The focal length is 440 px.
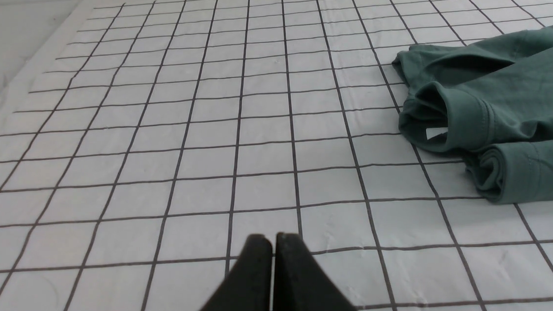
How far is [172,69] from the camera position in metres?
0.491

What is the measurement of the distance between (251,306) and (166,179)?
27.7 centimetres

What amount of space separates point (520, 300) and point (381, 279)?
0.240ft

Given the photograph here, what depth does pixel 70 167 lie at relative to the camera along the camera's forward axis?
1.199 ft

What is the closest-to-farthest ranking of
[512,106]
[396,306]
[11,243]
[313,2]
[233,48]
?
[396,306] → [11,243] → [512,106] → [233,48] → [313,2]

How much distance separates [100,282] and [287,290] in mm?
221

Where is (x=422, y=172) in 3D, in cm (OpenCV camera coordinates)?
(10.7, 1.2, 33.1)

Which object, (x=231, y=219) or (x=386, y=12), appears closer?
(x=231, y=219)

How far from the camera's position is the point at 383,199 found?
31.2cm

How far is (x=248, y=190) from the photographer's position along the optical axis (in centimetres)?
32.9

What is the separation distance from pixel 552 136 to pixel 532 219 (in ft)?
0.182

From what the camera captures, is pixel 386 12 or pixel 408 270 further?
pixel 386 12

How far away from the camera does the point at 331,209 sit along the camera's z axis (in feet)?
1.010

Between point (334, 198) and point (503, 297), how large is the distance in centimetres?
11.7

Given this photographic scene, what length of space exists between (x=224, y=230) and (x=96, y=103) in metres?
0.231

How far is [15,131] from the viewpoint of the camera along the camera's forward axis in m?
0.415

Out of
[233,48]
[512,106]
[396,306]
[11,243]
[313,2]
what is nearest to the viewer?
[396,306]

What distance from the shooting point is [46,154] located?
1.257ft

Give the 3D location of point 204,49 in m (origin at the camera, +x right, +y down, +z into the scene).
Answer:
(-0.086, -0.126, 0.526)

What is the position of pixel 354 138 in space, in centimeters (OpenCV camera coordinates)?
(6.5, -1.4, 36.9)

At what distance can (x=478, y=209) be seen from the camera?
0.982 feet

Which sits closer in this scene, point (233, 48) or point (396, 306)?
point (396, 306)

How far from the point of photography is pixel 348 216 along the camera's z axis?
0.988 feet
